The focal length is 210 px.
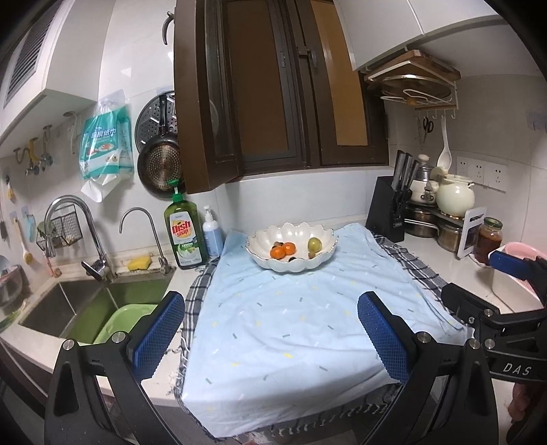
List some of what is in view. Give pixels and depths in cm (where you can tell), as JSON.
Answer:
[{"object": "green basin", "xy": [123, 320], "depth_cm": 62.3}, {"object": "white scalloped bowl", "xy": [321, 260], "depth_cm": 56.3}, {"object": "yellow-green fruit", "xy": [315, 244], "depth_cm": 65.8}, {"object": "light blue cloth", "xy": [291, 329], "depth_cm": 39.2}, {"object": "dish soap bottle", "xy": [186, 232], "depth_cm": 63.2}, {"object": "sink", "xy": [85, 308]}]

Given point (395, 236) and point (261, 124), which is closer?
point (395, 236)

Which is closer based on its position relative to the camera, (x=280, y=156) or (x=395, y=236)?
(x=395, y=236)

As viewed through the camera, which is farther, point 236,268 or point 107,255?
point 107,255

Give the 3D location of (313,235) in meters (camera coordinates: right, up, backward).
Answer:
(0.150, -0.009, -0.736)

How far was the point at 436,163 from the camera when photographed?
0.613m

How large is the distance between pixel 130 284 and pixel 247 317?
53.1 centimetres

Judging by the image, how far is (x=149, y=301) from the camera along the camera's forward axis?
0.685 m

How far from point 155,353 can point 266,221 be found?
2.371 feet

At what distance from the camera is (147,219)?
0.708 m

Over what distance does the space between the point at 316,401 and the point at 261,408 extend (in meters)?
0.098

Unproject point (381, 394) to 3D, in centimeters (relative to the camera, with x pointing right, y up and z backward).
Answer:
(25.2, -36.9, -32.1)

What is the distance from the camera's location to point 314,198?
2.573 feet

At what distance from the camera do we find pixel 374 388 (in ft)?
0.957

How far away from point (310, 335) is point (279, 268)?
0.222 metres

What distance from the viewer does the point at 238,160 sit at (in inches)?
27.34

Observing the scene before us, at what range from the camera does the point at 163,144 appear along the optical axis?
0.587 metres

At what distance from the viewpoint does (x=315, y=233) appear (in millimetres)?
732
